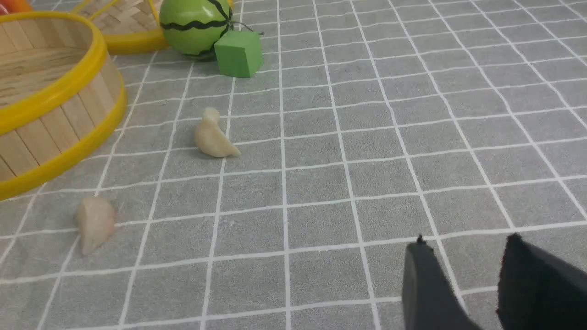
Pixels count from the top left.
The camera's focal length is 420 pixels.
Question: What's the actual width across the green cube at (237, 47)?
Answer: From the image, the width of the green cube at (237, 47) is estimated at 48 millimeters.

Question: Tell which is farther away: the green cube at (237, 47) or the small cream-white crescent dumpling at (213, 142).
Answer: Of the green cube at (237, 47) and the small cream-white crescent dumpling at (213, 142), the one farther from the camera is the green cube.

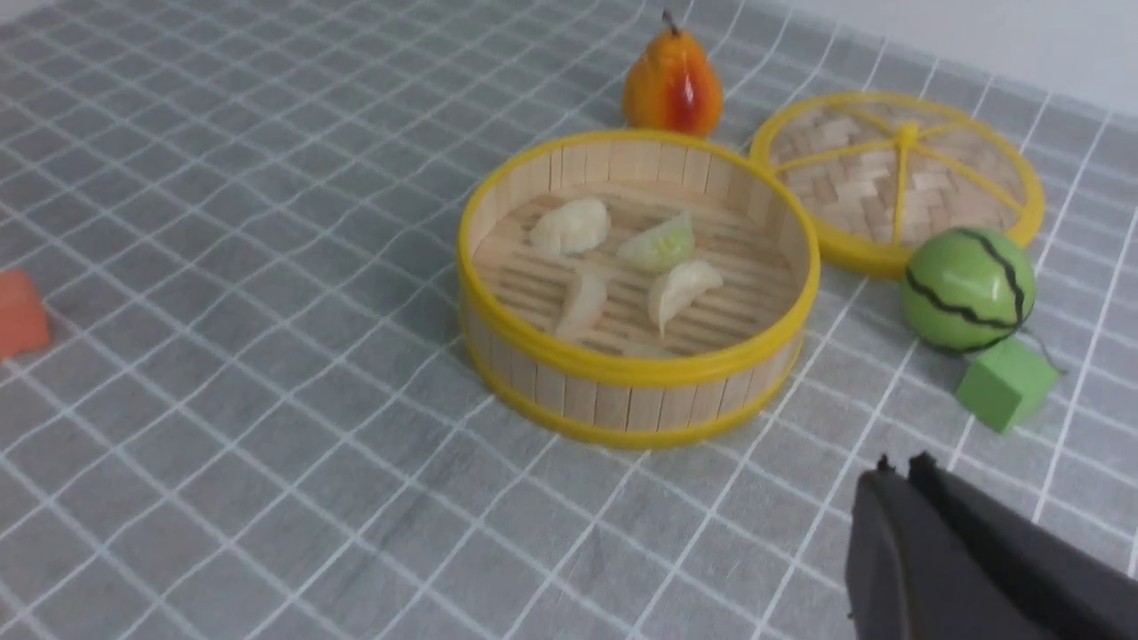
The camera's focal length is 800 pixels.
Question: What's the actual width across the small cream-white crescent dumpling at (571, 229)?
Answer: From the image, the width of the small cream-white crescent dumpling at (571, 229) is estimated at 33 millimeters.

